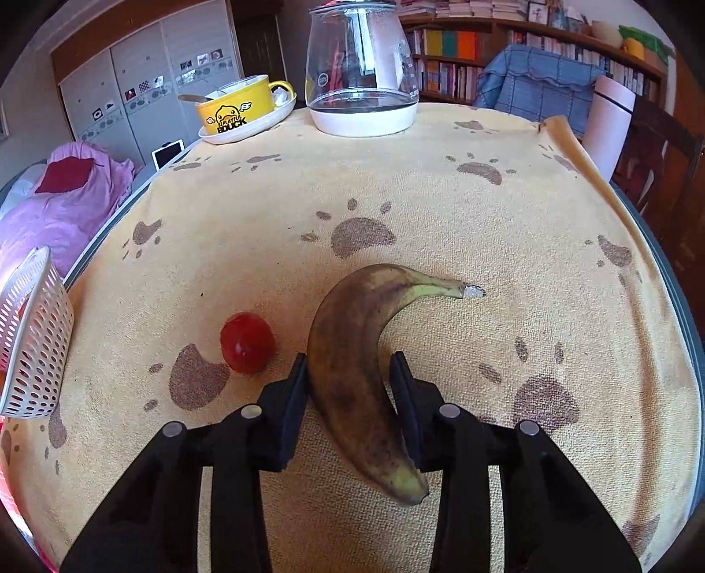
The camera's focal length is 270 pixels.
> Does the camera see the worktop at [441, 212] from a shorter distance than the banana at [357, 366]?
no
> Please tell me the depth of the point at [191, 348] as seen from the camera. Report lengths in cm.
The point at [191, 348] sits about 14 cm away.
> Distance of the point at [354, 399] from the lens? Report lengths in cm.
I'd say 10 cm.
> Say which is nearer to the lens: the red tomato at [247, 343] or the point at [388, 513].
Closer: the point at [388, 513]
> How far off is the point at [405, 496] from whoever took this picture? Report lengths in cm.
The camera is 8 cm from the point at [405, 496].
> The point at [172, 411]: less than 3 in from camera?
no
